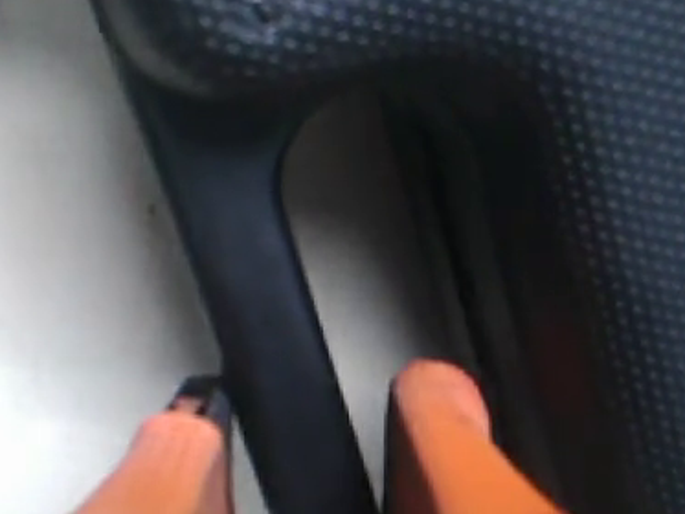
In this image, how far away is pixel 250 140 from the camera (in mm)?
104

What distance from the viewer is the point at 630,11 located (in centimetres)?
10.2

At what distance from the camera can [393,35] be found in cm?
9.2

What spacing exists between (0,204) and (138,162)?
0.022 m

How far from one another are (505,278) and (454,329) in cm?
3.4

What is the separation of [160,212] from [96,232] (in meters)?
0.011

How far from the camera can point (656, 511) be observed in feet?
0.386

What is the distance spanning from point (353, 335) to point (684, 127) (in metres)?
0.069

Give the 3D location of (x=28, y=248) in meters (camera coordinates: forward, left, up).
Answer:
(0.144, 0.050, 0.001)

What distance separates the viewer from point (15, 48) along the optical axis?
0.450 ft

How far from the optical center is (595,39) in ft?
0.332

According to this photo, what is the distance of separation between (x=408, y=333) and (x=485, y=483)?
69 millimetres

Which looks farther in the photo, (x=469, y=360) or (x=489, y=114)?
(x=469, y=360)

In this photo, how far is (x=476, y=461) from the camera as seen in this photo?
0.095m

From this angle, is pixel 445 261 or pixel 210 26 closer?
pixel 210 26

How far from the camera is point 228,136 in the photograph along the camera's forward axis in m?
0.103

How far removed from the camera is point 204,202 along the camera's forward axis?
0.341ft

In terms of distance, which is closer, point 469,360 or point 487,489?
point 487,489

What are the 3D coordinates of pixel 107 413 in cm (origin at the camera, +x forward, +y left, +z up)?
(15.2, 3.9, -2.6)

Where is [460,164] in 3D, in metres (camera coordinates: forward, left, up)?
(0.119, -0.016, 0.012)

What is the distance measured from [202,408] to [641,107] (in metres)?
0.061
